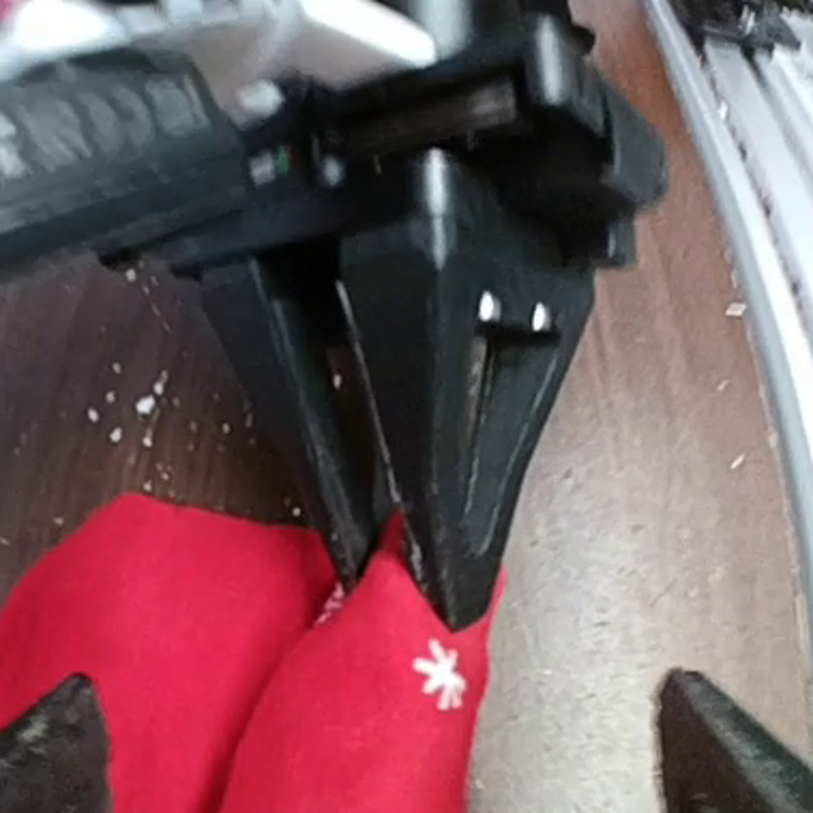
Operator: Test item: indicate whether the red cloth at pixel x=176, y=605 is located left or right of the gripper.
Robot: left
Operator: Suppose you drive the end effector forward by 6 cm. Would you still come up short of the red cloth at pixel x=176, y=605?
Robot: nope
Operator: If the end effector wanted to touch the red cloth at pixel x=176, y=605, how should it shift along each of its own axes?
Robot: 4.5 cm left, 2.7 cm down and 4.7 cm forward
